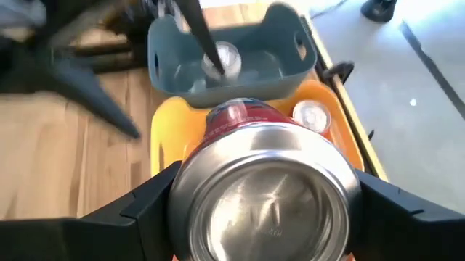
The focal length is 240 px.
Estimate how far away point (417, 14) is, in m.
1.874
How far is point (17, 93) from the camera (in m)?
0.145
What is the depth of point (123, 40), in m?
0.538
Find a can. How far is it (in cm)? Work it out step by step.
Location: (265, 191)
Edges: (174, 179), (357, 179)
Span in pixels = 357 − 174 = 183 px
True span ≈ 5.9 cm
Depth = focal length × true span ÷ span in pixels = 240 × 5.9 ÷ 183 = 7.7 cm
